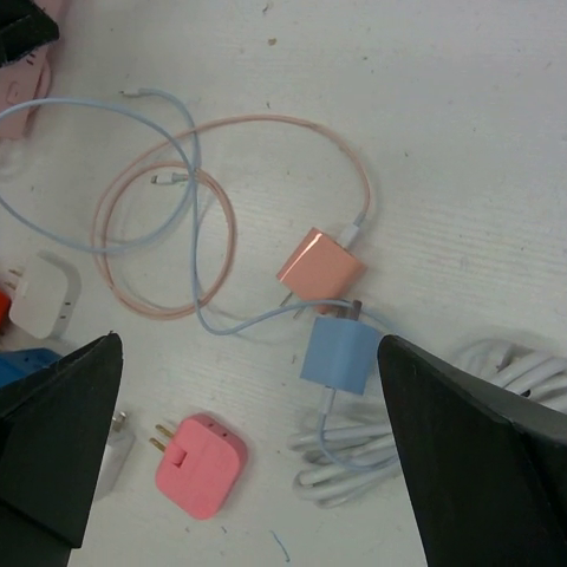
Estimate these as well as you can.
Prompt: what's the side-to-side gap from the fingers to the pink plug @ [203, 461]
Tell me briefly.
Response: Something like 3.5 cm left.

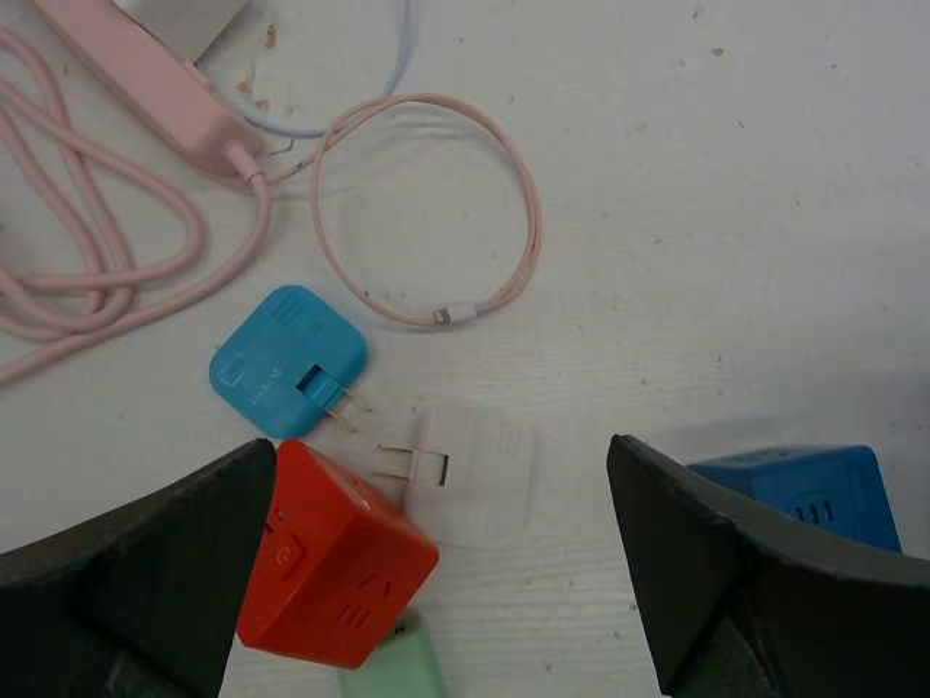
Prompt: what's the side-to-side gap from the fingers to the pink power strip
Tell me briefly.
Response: Something like 13.1 cm left.

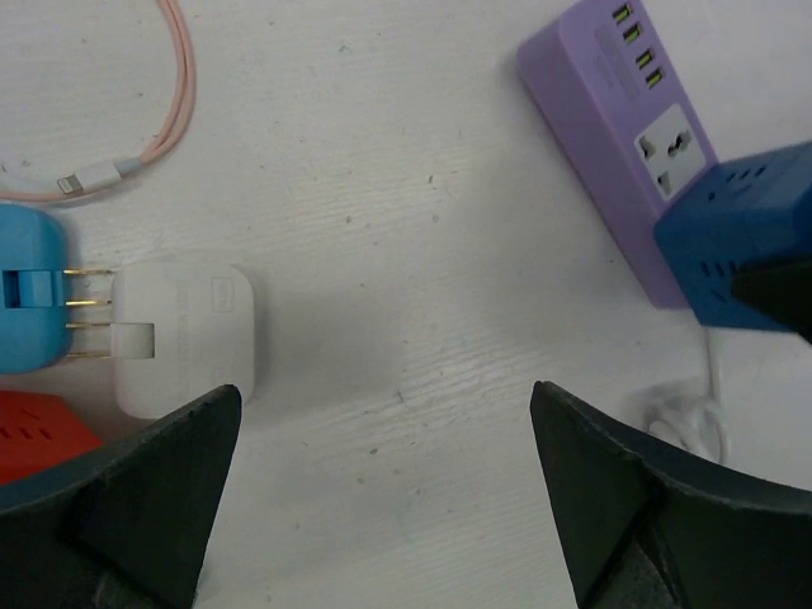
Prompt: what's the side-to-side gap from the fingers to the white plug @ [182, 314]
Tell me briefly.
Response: Something like 9.0 cm left.

